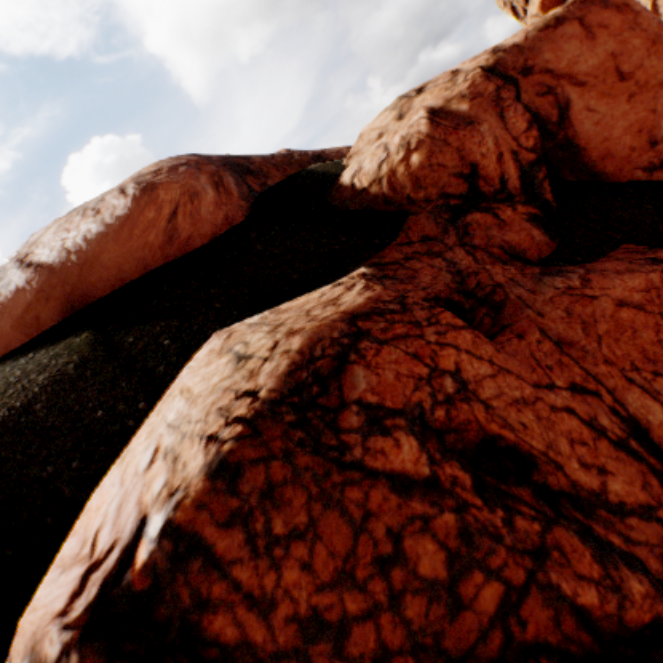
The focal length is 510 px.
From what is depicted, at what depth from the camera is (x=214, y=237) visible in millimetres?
6844

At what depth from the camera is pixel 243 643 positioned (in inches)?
106

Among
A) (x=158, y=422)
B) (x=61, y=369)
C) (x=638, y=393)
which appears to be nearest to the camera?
(x=158, y=422)

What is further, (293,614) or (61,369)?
(61,369)

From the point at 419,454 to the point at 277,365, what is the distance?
105cm

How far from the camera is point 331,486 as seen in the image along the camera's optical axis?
9.31 ft

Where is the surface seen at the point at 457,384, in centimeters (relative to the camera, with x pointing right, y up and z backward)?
(84, -33, -352)

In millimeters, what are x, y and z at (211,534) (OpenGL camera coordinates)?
(-634, -1048, -2796)

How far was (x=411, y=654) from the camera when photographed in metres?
2.69

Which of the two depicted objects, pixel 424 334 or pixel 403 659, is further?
pixel 424 334

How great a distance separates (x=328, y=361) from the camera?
11.2 feet

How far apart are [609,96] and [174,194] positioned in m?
6.14

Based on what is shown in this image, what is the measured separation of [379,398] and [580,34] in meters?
7.07

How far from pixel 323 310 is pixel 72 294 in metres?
3.79

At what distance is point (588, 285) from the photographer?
5.06 metres

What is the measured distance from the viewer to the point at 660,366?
4.62 meters

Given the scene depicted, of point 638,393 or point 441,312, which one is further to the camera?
point 638,393

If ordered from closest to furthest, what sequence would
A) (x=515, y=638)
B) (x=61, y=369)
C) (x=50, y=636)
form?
(x=515, y=638) < (x=50, y=636) < (x=61, y=369)

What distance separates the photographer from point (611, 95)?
6.90 meters

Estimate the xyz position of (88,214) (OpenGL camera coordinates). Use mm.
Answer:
(-3465, 1674, -7010)

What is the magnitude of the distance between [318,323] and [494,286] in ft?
7.22

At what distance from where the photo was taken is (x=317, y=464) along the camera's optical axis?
290 centimetres

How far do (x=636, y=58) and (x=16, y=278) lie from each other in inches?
356
